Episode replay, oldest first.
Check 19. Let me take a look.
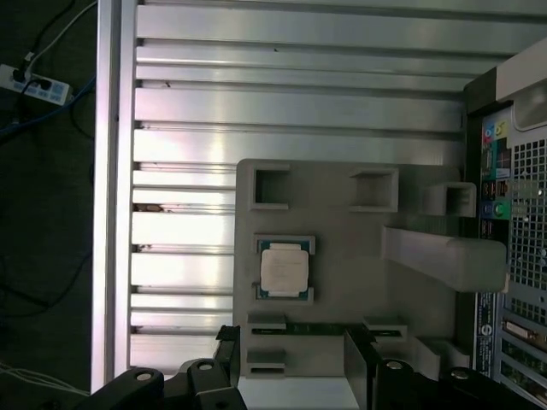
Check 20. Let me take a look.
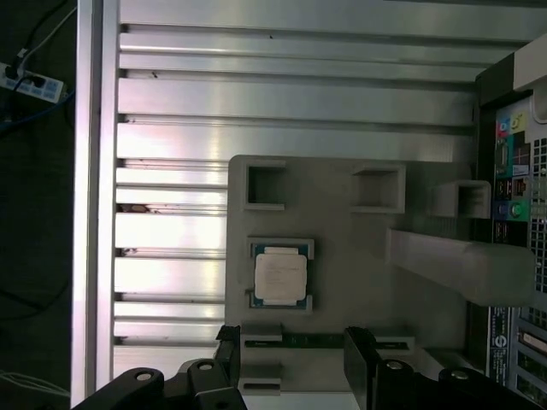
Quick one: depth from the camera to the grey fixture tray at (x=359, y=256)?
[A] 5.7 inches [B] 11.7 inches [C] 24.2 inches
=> B
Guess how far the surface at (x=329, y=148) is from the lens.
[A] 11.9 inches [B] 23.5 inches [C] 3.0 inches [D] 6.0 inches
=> A
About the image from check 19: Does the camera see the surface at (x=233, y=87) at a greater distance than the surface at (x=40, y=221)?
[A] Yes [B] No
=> B
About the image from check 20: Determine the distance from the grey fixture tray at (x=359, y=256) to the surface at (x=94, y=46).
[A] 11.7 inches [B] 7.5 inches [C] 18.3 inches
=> A
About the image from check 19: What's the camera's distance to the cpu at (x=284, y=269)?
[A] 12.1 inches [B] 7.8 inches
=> A
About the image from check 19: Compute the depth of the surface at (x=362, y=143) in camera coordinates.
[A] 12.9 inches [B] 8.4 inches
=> A
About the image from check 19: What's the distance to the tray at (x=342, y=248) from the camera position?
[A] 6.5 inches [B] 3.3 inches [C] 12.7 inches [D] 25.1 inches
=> C
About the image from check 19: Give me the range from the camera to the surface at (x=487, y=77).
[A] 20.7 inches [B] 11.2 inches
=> B
